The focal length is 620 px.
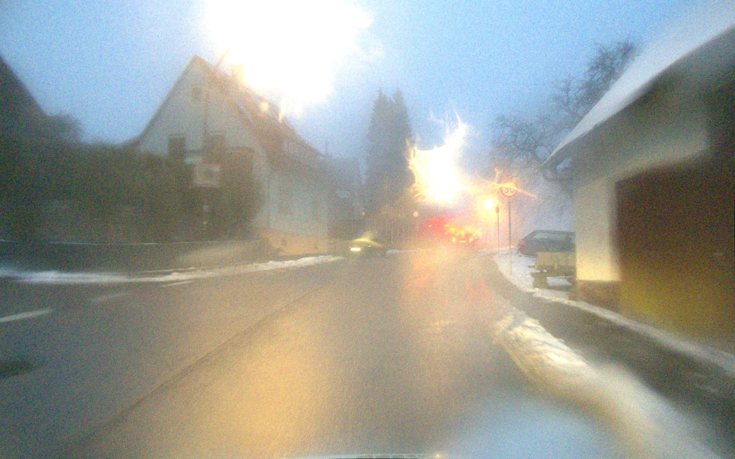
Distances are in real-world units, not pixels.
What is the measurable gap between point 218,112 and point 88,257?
1662 centimetres

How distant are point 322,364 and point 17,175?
45.2 ft

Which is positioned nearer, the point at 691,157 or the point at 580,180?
the point at 691,157

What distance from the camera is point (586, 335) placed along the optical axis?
868 cm

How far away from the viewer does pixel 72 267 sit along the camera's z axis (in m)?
17.0

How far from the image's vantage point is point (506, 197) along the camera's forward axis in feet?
63.6

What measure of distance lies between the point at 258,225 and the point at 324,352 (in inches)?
961

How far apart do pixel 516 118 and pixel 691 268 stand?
73.2ft

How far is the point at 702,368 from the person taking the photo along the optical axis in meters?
6.73

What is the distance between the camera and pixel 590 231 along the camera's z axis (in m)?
12.3

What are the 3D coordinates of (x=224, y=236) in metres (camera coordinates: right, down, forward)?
(-5.86, 0.42, 24.38)

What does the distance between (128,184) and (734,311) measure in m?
15.7

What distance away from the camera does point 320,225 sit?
39.3 meters

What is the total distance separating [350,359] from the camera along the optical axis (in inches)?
295

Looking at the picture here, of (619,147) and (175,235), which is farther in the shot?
(175,235)

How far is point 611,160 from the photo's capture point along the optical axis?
36.3 feet

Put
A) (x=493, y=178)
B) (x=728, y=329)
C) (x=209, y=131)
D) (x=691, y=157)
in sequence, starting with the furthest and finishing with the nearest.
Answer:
(x=209, y=131) → (x=493, y=178) → (x=691, y=157) → (x=728, y=329)

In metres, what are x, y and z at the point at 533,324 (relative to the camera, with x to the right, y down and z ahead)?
(2.40, 1.41, 9.25)

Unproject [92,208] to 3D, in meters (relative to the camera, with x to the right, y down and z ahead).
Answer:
(-8.32, -0.48, 18.26)

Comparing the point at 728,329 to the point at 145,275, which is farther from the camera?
the point at 145,275

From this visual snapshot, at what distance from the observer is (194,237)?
23902 mm

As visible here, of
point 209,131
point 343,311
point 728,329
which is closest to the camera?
point 728,329

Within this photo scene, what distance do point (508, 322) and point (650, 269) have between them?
7.86 feet
